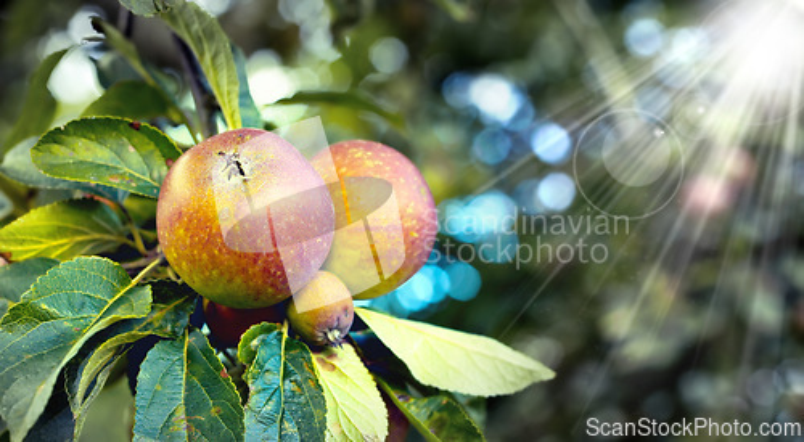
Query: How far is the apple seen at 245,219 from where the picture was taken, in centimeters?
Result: 33.2 cm
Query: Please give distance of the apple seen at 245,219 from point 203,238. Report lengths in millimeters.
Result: 17 mm
